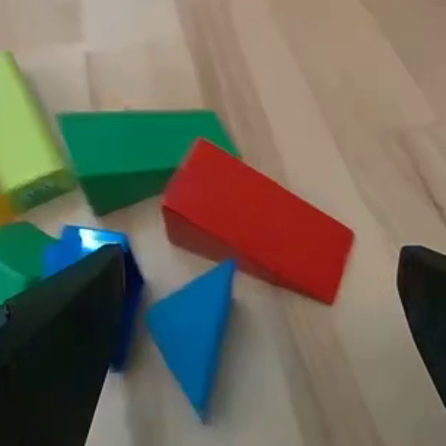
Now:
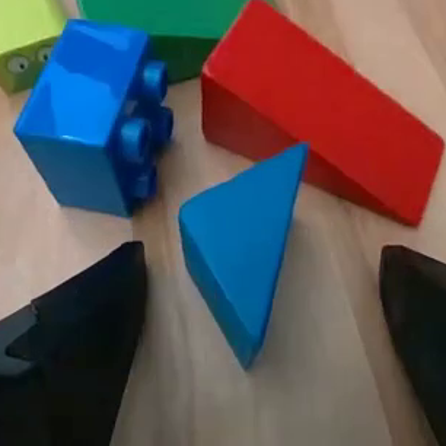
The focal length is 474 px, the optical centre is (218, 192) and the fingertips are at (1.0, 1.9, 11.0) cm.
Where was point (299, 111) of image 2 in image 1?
[237, 225]
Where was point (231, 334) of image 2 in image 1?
[189, 397]
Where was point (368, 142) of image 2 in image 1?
[290, 241]
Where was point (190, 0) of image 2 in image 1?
[154, 137]
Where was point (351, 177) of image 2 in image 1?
[279, 271]
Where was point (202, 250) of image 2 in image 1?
[162, 341]
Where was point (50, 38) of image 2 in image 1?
[49, 173]
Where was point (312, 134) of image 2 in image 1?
[247, 242]
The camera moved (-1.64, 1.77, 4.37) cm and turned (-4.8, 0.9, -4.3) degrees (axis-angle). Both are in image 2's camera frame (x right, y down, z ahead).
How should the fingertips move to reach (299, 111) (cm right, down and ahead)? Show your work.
Match in image 1: (237, 225)
Lens distortion: small
Without the rotation = (237, 225) rotated by (4.8, -0.9, 4.3) degrees = (228, 186)
Shift in y = 186 - 111 = 75 px
Pixels from centre = 186 - 192 = -6 px
Depth = (focal length * move down - pixels from centre * move ahead) / shift = (474 * 1.77 - (-6) * 4.37) / 75 = (838.98 - (-26.22)) / 75 = 865.2 / 75 = 11.5 cm
Right of the camera = (x - centre x) * depth / focal length = (299 - 218) * 11.5 / 474 = 2.0 cm
Down from the camera = (y - centre y) * depth / focal length = (111 - 192) * 11.5 / 474 = -2.0 cm
From the fingertips = (right, down, depth) - fingertips = (2.0, -2.0, 11.5) - (1.0, 1.9, 11.0) = (1.0, -3.9, 0.5) cm
Between the fingers? no
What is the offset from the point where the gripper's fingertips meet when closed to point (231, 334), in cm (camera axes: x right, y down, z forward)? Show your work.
Match in image 1: (189, 397)
Lens distortion: small
Without the rotation = (189, 397) rotated by (4.8, -0.9, 4.3) degrees = (169, 349)
Shift in x = 169 - 231 = -62 px
Pixels from centre = 169 - 218 = -49 px
Depth = (focal length * move right - pixels from centre * move ahead) / shift = (474 * (-1.64) - (-49) * 4.37) / (-62) = (-777.36 - (-214.13)) / (-62) = -563.23 / (-62) = 9.1 cm
Right of the camera = (x - centre x) * depth / focal length = (231 - 218) * 9.1 / 474 = 0.2 cm
Down from the camera = (y - centre y) * depth / focal length = (334 - 192) * 9.1 / 474 = 2.7 cm
From the fingertips = (right, down, depth) - fingertips = (0.2, 2.7, 9.1) - (1.0, 1.9, 11.0) = (-0.8, 0.8, -1.9) cm
Between the fingers? yes
